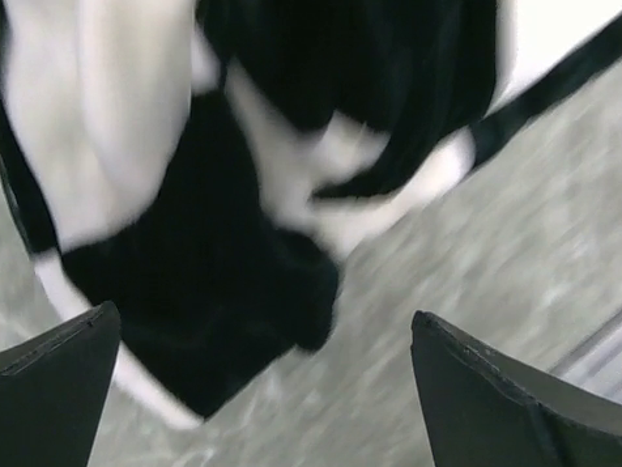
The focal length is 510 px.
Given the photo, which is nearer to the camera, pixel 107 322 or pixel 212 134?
pixel 107 322

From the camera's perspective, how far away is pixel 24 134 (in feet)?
0.691

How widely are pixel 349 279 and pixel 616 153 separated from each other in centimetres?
19.4

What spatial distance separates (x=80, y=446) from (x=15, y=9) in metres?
0.176

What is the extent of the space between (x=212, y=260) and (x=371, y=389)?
5.05 inches

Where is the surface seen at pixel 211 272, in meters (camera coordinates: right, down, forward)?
(-0.048, 0.019, 0.241)

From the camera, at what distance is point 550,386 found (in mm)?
91

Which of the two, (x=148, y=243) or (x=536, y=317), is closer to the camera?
(x=148, y=243)

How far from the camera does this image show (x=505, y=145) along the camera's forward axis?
29.7 centimetres

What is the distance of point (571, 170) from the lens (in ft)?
1.055

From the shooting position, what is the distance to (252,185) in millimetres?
232

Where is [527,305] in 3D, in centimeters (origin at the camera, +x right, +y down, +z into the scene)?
(13.7, 4.6, 33.0)

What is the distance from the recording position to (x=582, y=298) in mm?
346

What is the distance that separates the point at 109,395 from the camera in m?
0.243

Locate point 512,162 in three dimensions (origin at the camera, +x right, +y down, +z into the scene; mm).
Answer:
(117, -41, 304)

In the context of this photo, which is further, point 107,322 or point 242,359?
point 242,359

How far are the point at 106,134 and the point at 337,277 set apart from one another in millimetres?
131

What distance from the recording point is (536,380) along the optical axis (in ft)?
0.311

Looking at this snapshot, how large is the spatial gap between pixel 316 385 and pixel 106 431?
4.47 inches

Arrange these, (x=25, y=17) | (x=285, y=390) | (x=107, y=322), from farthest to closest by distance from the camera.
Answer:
(x=285, y=390)
(x=25, y=17)
(x=107, y=322)

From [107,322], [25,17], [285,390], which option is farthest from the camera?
[285,390]

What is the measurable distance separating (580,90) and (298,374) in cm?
23.3

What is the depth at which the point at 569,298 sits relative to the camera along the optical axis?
0.342 m
